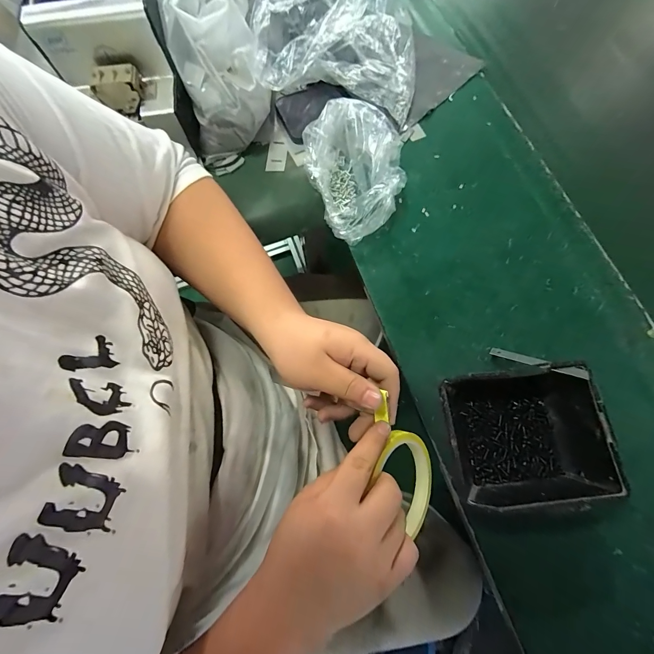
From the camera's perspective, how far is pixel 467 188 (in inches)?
17.31

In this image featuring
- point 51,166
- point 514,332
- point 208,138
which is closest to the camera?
point 51,166

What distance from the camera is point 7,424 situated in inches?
6.11

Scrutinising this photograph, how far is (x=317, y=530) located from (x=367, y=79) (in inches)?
20.90

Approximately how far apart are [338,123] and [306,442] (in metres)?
0.408

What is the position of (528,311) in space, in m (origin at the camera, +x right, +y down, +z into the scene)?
(0.233, -0.018, 0.387)

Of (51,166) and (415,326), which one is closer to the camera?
(51,166)

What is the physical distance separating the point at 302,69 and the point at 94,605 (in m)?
0.497

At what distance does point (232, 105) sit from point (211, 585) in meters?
0.498

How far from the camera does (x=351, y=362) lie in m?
0.272

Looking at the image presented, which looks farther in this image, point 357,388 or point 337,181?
point 337,181

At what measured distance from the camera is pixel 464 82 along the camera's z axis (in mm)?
492

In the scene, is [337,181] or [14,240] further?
[337,181]

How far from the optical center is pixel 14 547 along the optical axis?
5.84 inches

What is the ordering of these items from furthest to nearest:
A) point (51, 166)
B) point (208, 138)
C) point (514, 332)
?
point (208, 138) > point (514, 332) > point (51, 166)

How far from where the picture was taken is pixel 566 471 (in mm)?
328

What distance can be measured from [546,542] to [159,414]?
0.377 metres

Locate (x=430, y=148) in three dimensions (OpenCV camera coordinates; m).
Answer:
(0.141, -0.244, 0.458)

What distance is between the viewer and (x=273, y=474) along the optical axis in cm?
36.2

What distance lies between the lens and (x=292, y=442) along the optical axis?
407 mm

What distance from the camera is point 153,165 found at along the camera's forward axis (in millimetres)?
302

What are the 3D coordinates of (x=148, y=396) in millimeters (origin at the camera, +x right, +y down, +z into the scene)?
(-121, 47, 226)

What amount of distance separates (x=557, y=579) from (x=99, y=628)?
37.0 cm
